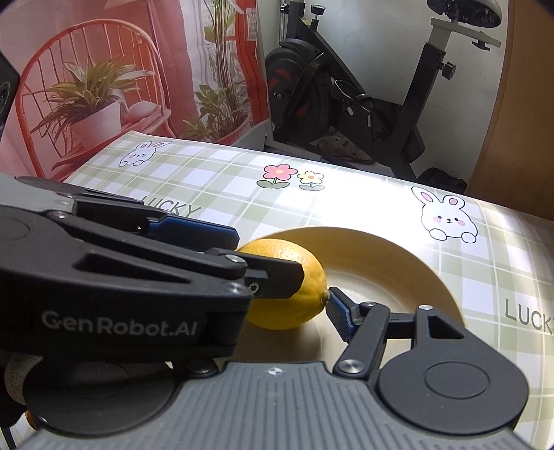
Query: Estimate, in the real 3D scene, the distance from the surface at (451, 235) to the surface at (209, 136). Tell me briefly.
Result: Roughly 79.7 cm in a straight line.
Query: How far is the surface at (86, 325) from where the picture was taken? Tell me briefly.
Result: Close to 3.8 cm.
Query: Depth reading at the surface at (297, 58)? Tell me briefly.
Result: About 86.7 cm.
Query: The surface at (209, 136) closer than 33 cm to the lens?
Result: no
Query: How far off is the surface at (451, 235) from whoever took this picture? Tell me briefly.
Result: Close to 21.1 cm.
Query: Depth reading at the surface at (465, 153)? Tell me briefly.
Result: The surface at (465, 153) sits about 82.7 cm away.
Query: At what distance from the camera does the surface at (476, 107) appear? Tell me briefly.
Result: Estimated at 68.0 cm.
